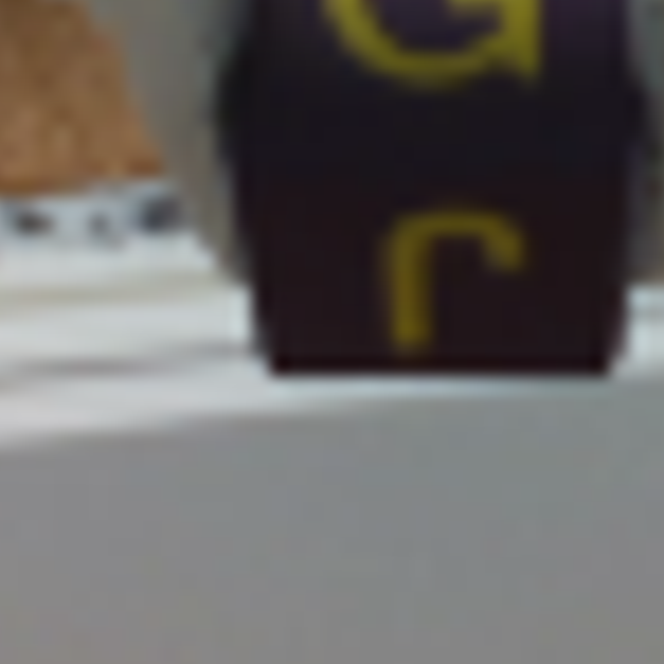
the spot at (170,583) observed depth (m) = 0.285
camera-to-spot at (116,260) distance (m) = 0.307
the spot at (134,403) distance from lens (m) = 0.278
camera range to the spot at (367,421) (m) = 0.275
